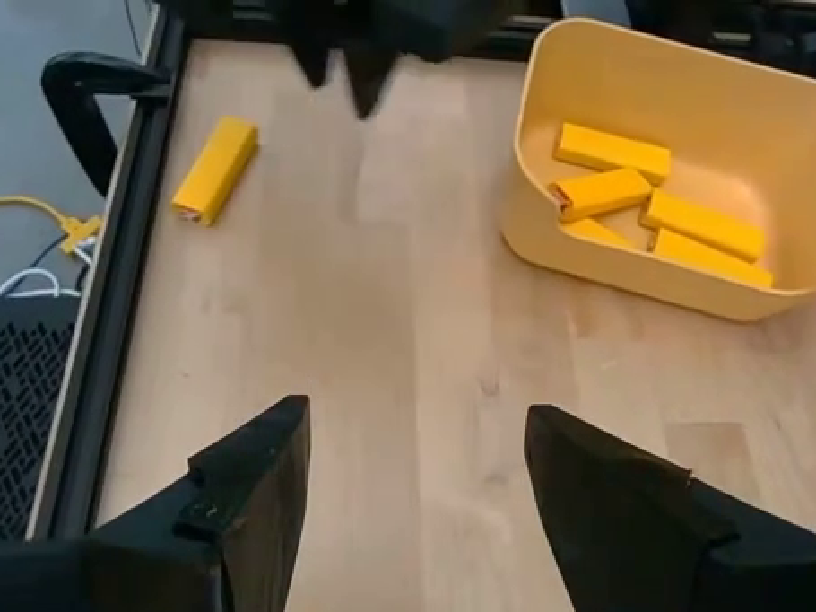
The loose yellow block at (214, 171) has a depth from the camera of 36 cm.
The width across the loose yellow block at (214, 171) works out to 3 cm.
